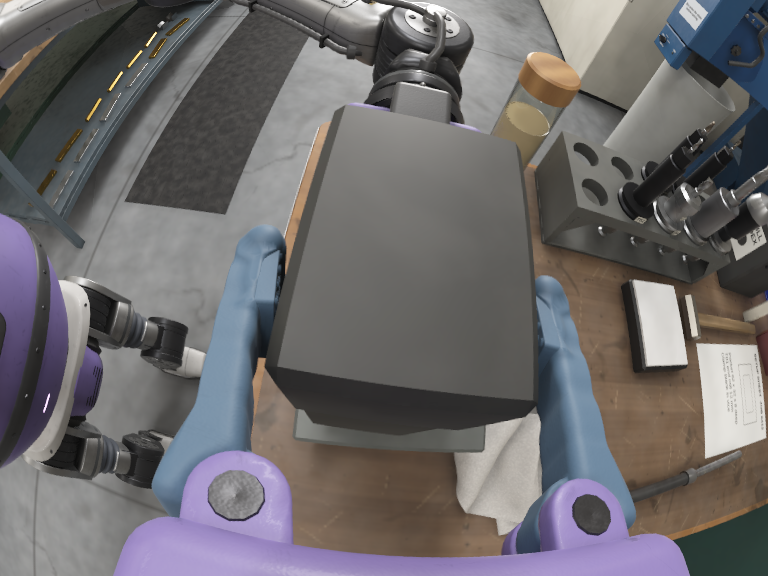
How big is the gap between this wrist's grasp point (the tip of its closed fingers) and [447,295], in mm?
37

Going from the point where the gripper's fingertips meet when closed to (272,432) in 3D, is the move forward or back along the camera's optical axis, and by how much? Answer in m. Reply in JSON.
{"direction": "forward", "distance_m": 0.267}

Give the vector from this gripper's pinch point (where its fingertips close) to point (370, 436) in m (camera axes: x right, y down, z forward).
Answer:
(-0.019, 0.126, 0.165)

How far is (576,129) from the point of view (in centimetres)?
201.9

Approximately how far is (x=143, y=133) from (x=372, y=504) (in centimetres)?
204.7

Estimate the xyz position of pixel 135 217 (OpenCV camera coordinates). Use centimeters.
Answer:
(-111.5, -31.6, 141.4)

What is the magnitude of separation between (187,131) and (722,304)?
217.9 cm

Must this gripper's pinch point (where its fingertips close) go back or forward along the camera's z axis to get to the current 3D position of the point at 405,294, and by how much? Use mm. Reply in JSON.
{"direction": "back", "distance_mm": 37}

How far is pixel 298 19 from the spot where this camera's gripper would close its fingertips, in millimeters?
268

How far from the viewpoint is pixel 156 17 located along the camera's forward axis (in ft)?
5.623

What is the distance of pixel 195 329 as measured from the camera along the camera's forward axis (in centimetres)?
128.2

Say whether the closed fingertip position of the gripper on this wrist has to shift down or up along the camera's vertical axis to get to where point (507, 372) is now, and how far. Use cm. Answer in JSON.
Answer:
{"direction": "down", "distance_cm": 2.3}

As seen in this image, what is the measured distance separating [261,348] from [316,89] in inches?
81.41

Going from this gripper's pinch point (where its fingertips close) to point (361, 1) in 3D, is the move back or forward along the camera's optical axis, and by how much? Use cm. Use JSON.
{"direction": "forward", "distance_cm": 9.7}

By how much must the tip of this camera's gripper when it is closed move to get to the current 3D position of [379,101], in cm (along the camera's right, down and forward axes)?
(-1.1, -11.0, 7.0)

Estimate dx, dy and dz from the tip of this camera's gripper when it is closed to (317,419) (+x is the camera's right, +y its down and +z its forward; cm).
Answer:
(-4.6, 7.6, 6.9)

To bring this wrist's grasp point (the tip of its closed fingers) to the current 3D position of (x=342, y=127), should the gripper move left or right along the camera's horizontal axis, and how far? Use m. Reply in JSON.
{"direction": "left", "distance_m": 0.022}

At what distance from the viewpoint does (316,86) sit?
183.6 centimetres

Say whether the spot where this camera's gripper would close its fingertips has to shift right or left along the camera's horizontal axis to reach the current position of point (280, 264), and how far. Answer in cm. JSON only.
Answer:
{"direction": "left", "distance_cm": 4.3}

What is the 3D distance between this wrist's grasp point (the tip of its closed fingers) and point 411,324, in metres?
0.042
